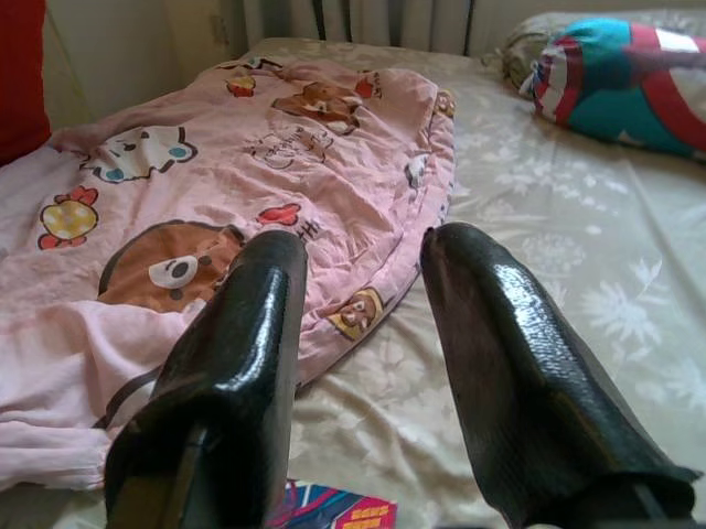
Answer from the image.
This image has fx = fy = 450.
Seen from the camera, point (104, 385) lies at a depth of 39.6 centimetres.
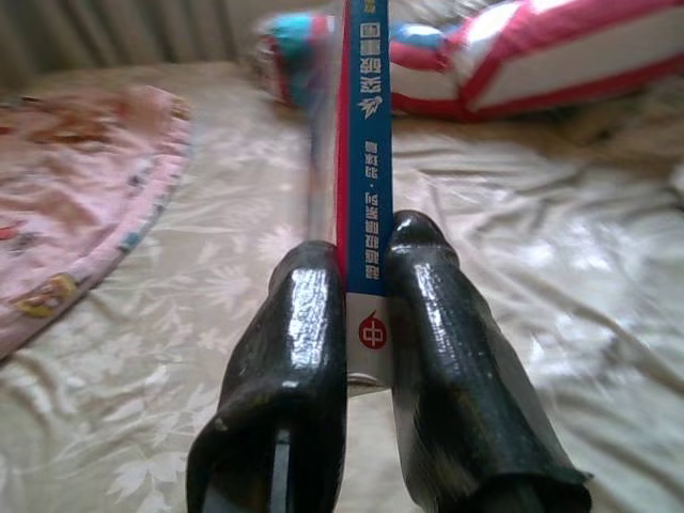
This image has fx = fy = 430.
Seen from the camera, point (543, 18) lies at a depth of 77.5 centimetres.
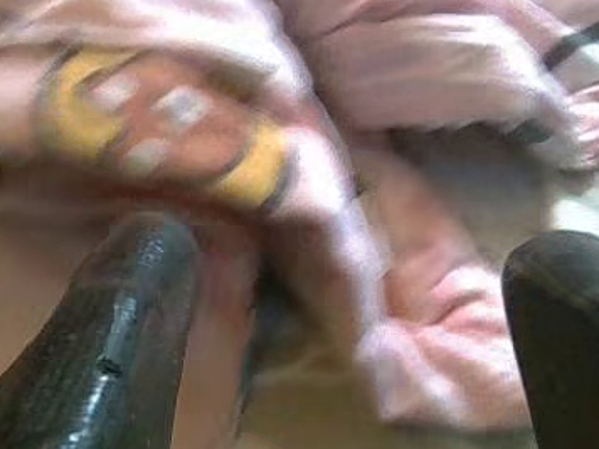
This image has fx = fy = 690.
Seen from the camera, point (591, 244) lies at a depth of 9.2 centimetres.
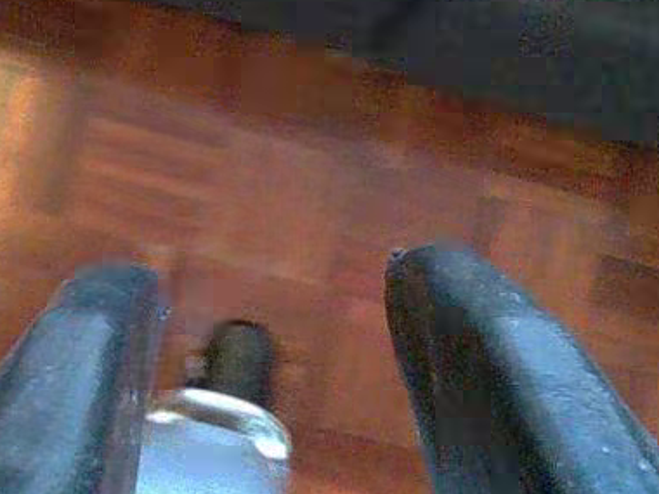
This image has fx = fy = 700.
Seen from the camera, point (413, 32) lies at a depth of 60.7 centimetres.
